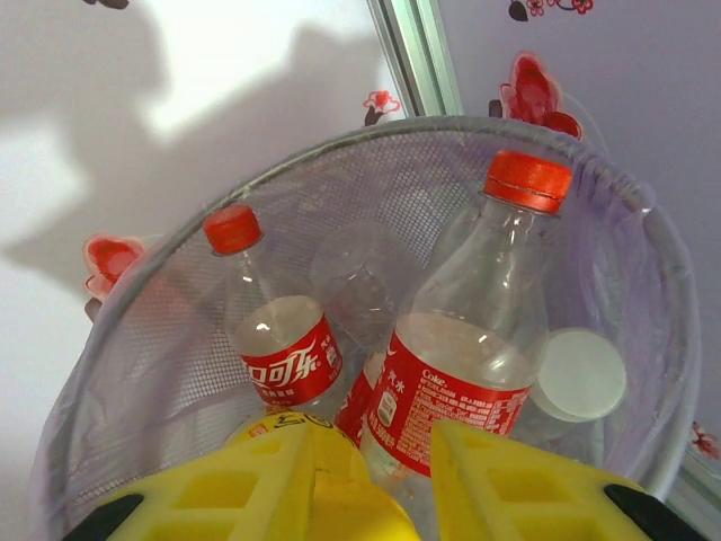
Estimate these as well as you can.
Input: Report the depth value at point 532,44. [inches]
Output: 10.2 in or so.
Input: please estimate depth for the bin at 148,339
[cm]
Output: Depth: 22.2 cm.
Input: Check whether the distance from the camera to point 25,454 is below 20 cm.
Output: No.
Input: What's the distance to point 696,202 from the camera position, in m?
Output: Looks like 0.226 m.
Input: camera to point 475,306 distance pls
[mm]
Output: Around 168 mm.
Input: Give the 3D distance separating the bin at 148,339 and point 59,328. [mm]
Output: That's roughly 174 mm.
